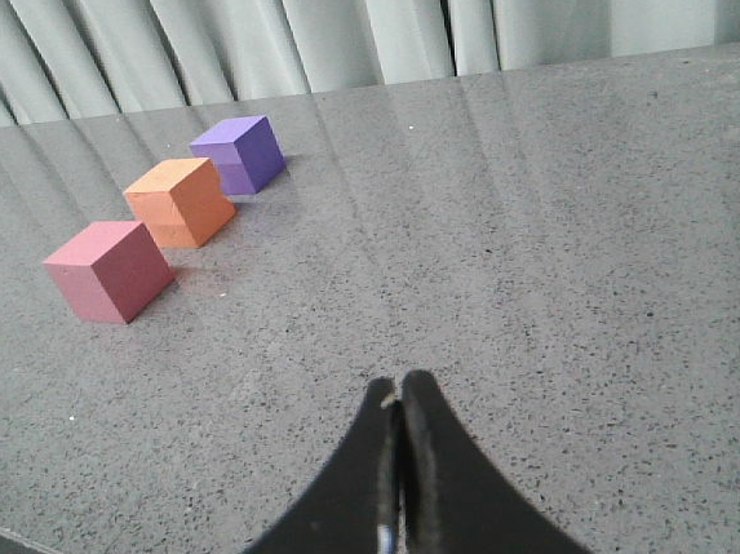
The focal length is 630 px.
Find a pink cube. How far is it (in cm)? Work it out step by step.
Pixel: (110, 270)
Edges: (68, 300), (154, 243)
Size in the image = √((154 - 68)² + (300 - 243)²) = 103 px
True size ≈ 8.0 cm
Depth = focal length × true size / size in the image = 630 × 8.0 / 103 = 48.9 cm
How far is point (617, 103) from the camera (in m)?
0.595
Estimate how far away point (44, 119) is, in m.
1.109
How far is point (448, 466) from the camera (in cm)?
8.1
